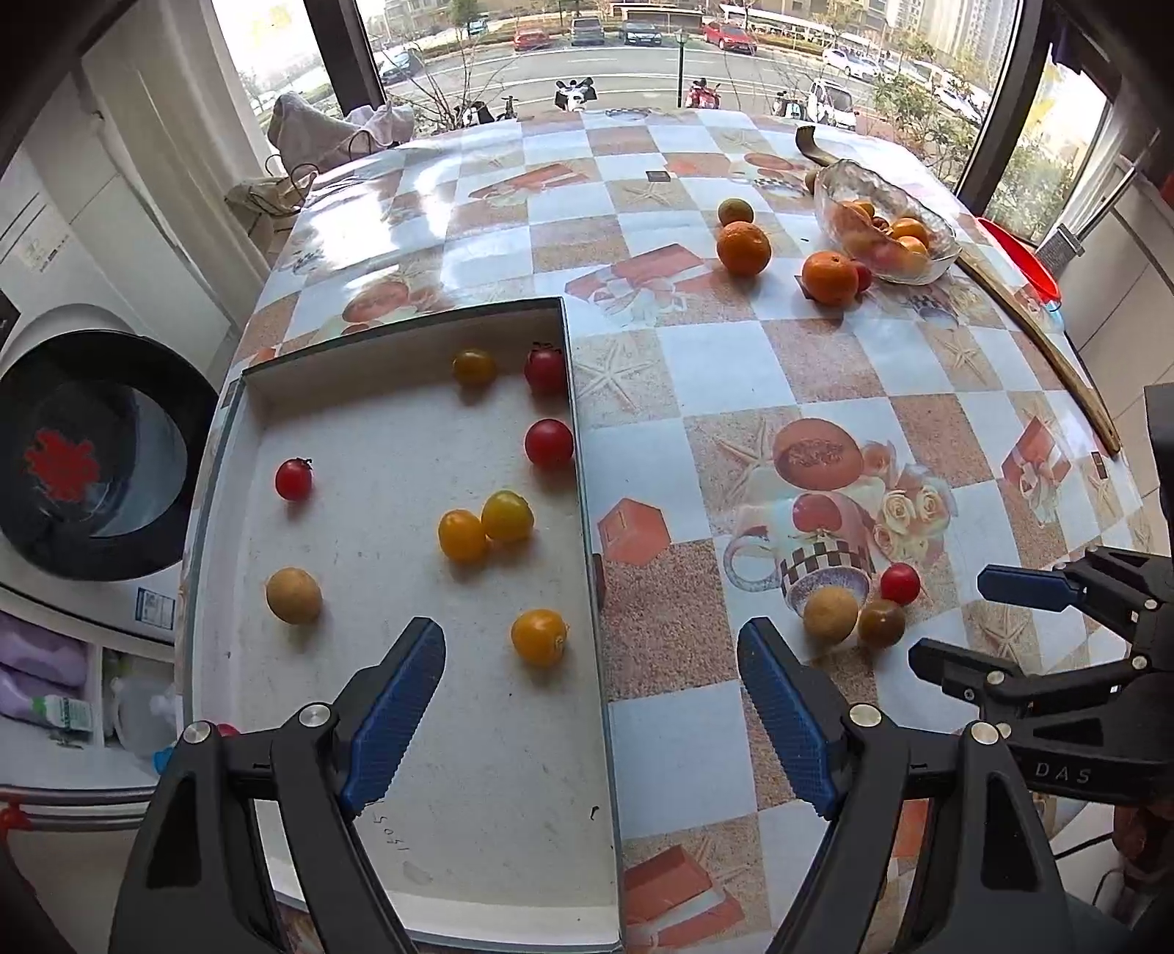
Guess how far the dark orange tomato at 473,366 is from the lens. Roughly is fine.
22 centimetres

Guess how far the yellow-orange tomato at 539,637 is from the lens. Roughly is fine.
16 centimetres

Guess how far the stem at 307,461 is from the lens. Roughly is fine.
21 centimetres

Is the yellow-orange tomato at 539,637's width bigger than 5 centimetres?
no

